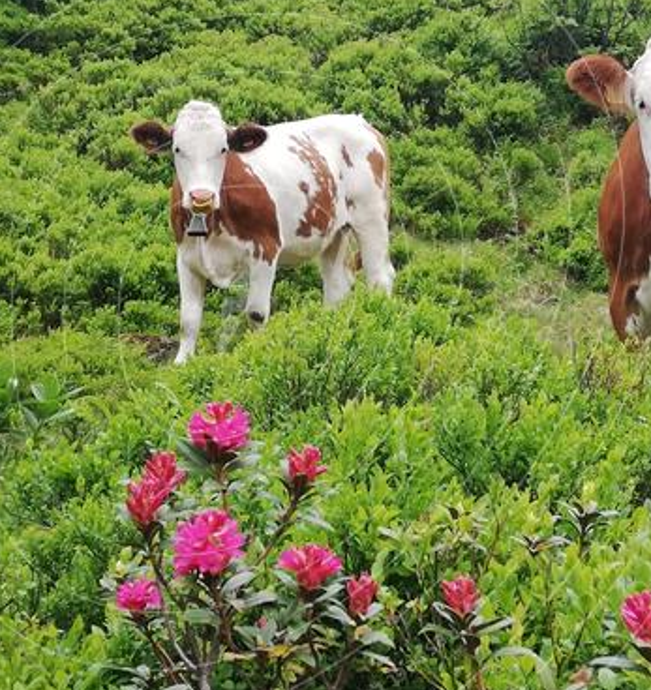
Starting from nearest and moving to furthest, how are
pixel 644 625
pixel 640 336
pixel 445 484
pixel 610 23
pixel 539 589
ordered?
pixel 644 625, pixel 539 589, pixel 445 484, pixel 640 336, pixel 610 23

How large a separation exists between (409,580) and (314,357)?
2161 mm

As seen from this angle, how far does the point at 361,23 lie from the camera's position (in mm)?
8964

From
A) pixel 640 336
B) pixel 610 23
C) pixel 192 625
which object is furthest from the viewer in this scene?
pixel 610 23

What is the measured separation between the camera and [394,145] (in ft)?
32.4

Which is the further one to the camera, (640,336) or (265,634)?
(640,336)

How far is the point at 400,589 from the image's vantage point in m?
3.51

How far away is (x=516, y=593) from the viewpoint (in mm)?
3243

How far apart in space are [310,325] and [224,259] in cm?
227

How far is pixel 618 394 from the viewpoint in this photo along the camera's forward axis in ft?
17.2

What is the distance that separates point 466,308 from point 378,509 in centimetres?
352

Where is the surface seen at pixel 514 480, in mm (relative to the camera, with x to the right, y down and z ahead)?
(685, 496, 4542)

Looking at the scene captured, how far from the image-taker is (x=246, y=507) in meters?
3.62

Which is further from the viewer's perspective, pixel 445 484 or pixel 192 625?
pixel 445 484

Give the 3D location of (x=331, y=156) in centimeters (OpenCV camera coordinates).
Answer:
(3, -141, 928)

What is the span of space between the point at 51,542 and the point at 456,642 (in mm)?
1666

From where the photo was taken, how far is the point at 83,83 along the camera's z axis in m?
8.78

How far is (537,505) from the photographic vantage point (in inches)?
148

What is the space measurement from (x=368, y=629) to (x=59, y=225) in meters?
6.07

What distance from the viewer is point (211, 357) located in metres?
6.27

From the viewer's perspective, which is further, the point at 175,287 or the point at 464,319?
the point at 175,287

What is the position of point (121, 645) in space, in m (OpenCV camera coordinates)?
(-0.56, 0.82, 3.30)

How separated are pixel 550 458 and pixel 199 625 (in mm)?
2138
